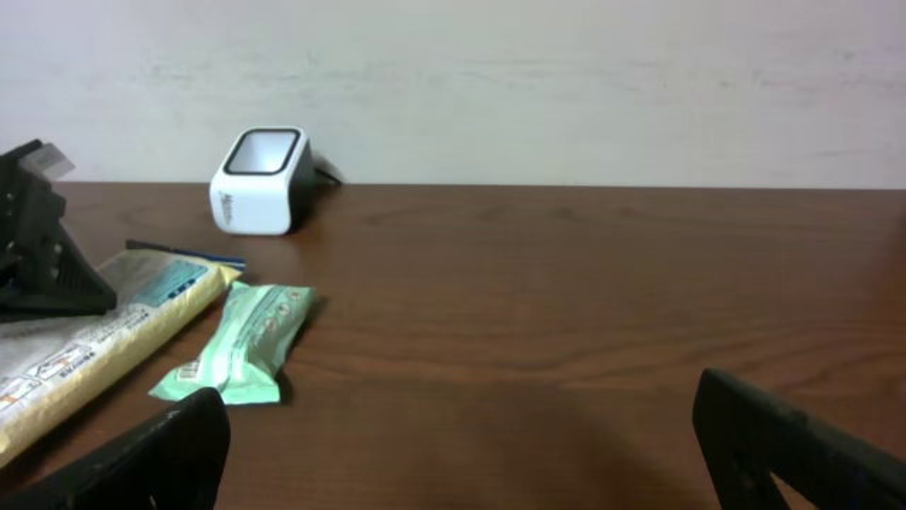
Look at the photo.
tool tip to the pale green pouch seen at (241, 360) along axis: 158 mm
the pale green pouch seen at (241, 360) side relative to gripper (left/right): left
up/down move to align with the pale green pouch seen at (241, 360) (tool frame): down: 108 mm
